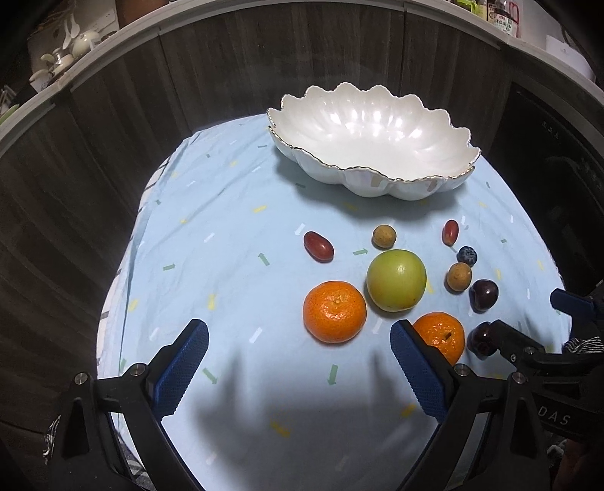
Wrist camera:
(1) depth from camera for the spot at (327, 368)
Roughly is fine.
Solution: 0.16 meters, roughly.
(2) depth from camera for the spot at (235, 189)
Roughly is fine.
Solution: 0.28 meters, roughly.
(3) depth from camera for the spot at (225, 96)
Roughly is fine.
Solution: 0.47 meters, roughly.
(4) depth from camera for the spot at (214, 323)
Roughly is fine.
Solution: 0.18 meters, roughly.
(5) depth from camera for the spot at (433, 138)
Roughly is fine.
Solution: 0.29 meters, roughly.
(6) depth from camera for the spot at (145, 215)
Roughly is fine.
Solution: 0.26 meters, roughly.
